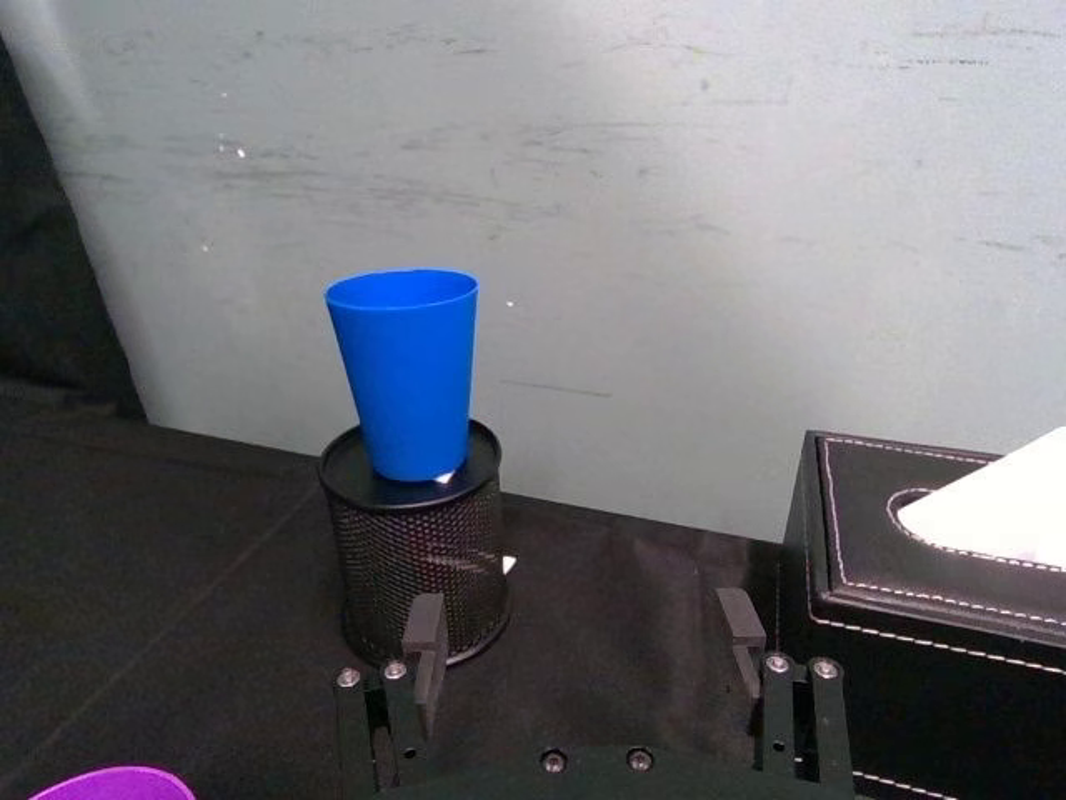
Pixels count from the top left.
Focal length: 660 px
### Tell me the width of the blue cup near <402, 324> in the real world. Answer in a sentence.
The span of the blue cup near <402, 324> from edge to edge is 0.051 m.

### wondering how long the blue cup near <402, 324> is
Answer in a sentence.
The maximum extent of the blue cup near <402, 324> is roughly 0.095 m.

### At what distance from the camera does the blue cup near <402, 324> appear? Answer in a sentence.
The camera is separated from the blue cup near <402, 324> by 0.248 m.

